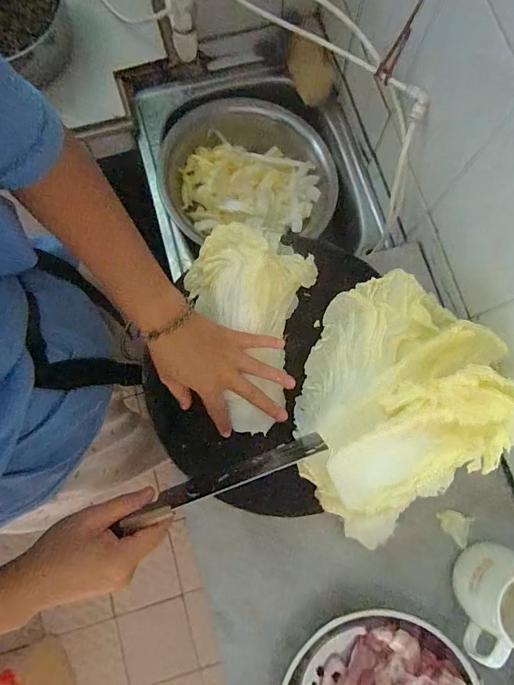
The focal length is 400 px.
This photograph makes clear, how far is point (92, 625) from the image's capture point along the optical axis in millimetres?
1144

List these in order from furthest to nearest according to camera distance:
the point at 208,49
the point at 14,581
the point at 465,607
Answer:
the point at 208,49 → the point at 465,607 → the point at 14,581

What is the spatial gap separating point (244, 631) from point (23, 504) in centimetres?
28.7

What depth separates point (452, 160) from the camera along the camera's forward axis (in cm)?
45.0

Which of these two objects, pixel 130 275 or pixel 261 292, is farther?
pixel 261 292

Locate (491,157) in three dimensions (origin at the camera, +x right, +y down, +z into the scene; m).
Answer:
(0.231, -0.182, 0.398)

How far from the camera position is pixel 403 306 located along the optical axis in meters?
0.470

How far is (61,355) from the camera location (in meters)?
0.388

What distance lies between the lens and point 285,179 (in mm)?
728

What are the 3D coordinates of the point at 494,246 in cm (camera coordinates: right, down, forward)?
(25.4, -10.3, 43.2)

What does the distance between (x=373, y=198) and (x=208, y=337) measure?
40.6 cm

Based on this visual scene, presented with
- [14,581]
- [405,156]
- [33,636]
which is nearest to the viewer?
[14,581]

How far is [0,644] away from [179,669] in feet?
1.625

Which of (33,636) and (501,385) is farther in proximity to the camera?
(33,636)

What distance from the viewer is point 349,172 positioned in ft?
2.231

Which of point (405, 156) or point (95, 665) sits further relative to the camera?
point (95, 665)

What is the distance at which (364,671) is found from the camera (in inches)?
17.51

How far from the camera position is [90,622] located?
114.5 cm

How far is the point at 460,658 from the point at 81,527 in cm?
42.4

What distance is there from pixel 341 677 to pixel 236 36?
0.926 metres

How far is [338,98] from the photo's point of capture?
2.231 feet

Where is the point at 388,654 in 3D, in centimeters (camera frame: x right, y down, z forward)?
(14.6, 34.7, 44.8)

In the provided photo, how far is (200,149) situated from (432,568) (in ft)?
2.352
